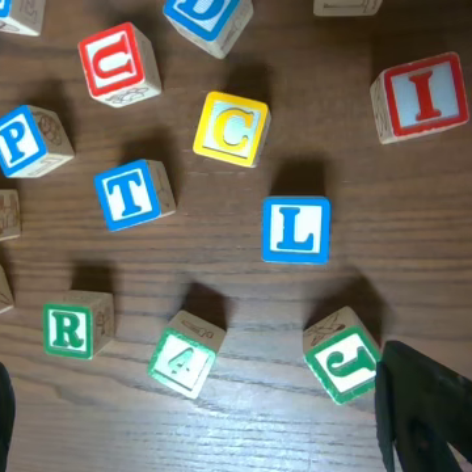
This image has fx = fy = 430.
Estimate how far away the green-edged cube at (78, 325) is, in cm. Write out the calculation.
Real size ≈ 3.9 cm
Endpoints: (43, 325), (113, 325)
Apparent size = 113 − 43 = 70 px
Depth = focal length × real size / apparent size = 430 × 3.9 / 70 = 24.0 cm
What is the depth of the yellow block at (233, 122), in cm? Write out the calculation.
Real size ≈ 2.9 cm
Endpoints: (223, 160), (240, 98)
Apparent size = √((240 − 223)² + (160 − 98)²) = 64 px
Depth = focal length × real size / apparent size = 430 × 2.9 / 64 = 19.5 cm
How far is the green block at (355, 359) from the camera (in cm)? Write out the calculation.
Real size ≈ 3.0 cm
Endpoints: (321, 382), (376, 346)
Apparent size = √((376 − 321)² + (382 − 346)²) = 66 px
Depth = focal length × real size / apparent size = 430 × 3.0 / 66 = 19.5 cm
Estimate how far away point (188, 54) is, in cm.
22.9
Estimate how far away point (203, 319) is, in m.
0.244
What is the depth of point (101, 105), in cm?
24.5
